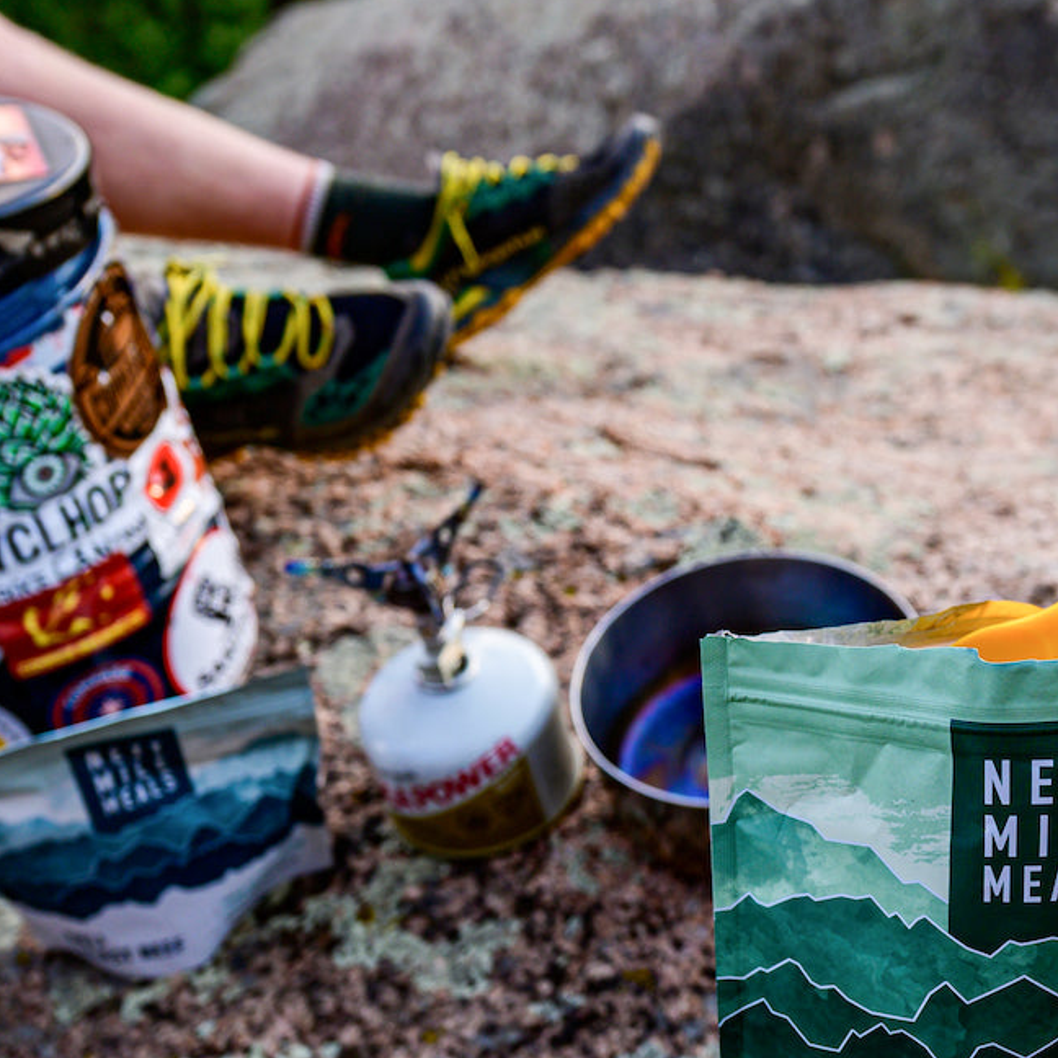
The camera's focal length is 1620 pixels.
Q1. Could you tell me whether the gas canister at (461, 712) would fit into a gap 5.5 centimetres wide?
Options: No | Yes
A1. No

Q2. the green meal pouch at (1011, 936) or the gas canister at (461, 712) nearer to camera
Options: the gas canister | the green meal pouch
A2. the green meal pouch

